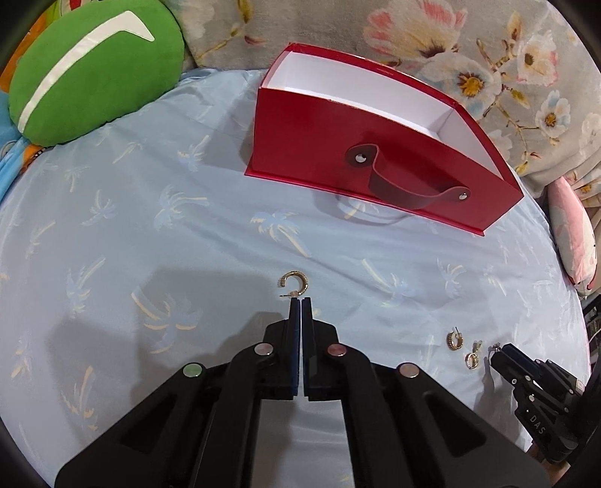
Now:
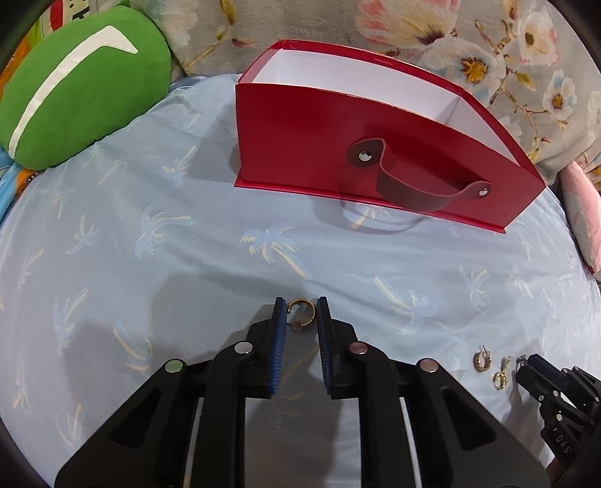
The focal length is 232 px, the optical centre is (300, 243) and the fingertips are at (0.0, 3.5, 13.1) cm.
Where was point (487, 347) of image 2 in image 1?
[459, 329]
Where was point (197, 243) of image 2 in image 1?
[214, 221]
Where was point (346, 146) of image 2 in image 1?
[345, 148]
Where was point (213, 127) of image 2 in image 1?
[224, 119]
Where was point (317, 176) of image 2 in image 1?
[318, 172]
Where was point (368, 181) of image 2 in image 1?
[362, 180]
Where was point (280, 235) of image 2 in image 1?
[285, 219]
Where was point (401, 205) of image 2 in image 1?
[389, 202]
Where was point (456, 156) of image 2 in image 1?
[441, 164]
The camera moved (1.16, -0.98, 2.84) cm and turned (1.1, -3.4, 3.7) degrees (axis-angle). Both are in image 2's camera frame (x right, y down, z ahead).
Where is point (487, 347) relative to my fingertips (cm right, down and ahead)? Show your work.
Same point in image 1: (459, 329)
Lens distortion: too large to triangulate
Estimated depth: about 12.3 cm
Right of the camera: about 14.6 cm
Down from the camera: about 8.1 cm
Offset = (right, down, depth) - fingertips = (14.6, 8.1, 12.3) - (0.0, 3.5, 13.1) = (14.6, 4.6, -0.8) cm
Between the fingers? no
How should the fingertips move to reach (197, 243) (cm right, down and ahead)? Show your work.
Same point in image 1: (214, 221)
Lens distortion: small
Without the rotation = (214, 221) rotated by (-1.1, 3.4, -3.7) degrees = (228, 231)
Parallax in x = 228 - 197 = 31 px
Pixels from centre = 228 - 300 = -72 px
Depth = (focal length * move right - pixels from centre * move ahead) / parallax = (232 * 1.16 - (-72) * 2.84) / 31 = (269.12 - (-204.48)) / 31 = 473.6 / 31 = 15.3 cm
Right of the camera: about -7.3 cm
Down from the camera: about 0.0 cm
Offset = (right, down, depth) - fingertips = (-7.3, 0.0, 15.3) - (0.0, 3.5, 13.1) = (-7.3, -3.5, 2.2) cm
Between the fingers? no
